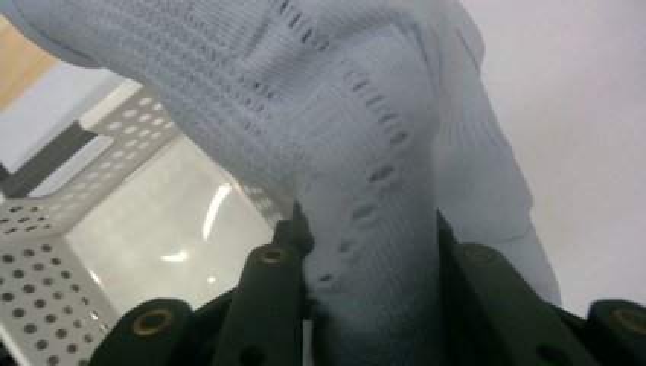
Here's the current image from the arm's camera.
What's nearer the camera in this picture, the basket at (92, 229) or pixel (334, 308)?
Pixel (334, 308).
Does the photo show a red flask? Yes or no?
No.
